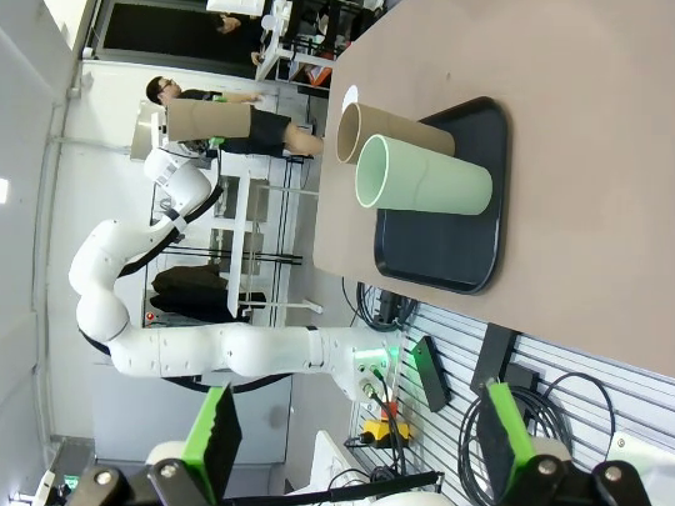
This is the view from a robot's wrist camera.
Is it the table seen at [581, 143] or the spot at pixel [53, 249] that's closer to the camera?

the table seen at [581, 143]

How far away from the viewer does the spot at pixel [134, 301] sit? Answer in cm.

approx. 410.8 centimeters

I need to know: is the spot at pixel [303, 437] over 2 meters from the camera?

yes

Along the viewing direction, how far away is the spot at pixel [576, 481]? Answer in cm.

approx. 9.0 centimeters

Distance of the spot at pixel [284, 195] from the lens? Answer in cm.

approx. 455.6 centimeters

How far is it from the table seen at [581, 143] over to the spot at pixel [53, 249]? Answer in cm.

approx. 458.8 centimeters

